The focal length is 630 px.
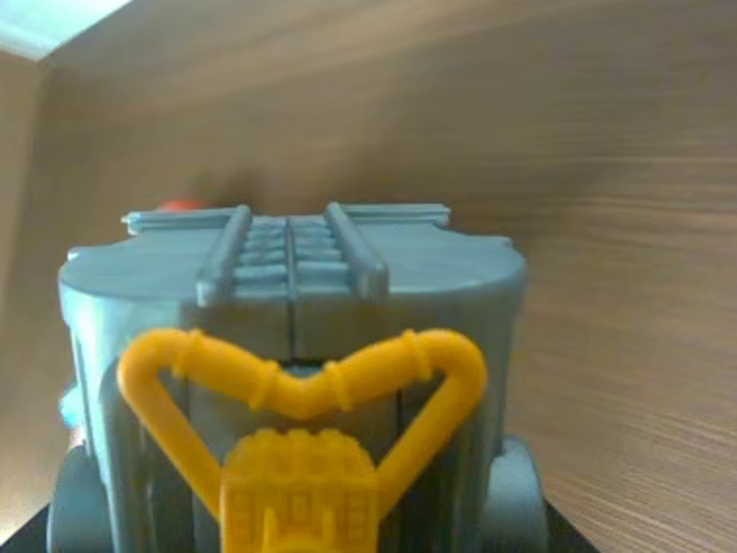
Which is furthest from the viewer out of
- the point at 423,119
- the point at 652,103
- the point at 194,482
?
the point at 423,119

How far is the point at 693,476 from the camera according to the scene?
23.9cm

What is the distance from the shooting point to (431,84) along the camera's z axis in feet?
1.156

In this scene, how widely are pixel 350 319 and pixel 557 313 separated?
0.768 ft

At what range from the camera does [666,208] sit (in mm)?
258

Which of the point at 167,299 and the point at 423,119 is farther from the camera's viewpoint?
the point at 423,119

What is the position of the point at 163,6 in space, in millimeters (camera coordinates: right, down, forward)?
(-218, -288, 641)

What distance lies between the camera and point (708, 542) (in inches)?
9.18

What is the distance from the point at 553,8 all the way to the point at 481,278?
27.7 cm

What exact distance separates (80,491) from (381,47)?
1.178 feet

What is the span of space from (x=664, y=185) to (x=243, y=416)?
238 mm

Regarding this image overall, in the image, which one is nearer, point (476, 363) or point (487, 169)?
point (476, 363)

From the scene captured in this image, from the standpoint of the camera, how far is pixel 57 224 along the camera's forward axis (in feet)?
2.663

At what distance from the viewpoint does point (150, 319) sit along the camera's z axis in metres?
0.060

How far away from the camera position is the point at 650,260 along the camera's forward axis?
0.850 feet

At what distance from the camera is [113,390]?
6.1cm

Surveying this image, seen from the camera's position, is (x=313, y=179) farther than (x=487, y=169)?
Yes

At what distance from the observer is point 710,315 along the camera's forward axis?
24.2cm

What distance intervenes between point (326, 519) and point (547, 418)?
238 millimetres

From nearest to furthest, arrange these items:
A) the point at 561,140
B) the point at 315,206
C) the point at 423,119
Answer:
the point at 561,140, the point at 423,119, the point at 315,206

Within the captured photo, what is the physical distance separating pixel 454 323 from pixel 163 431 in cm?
3.1

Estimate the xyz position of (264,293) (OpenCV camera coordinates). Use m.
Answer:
(-0.011, 0.002, 0.063)

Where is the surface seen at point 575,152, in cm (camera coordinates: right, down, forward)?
(8.8, -5.4, 28.7)
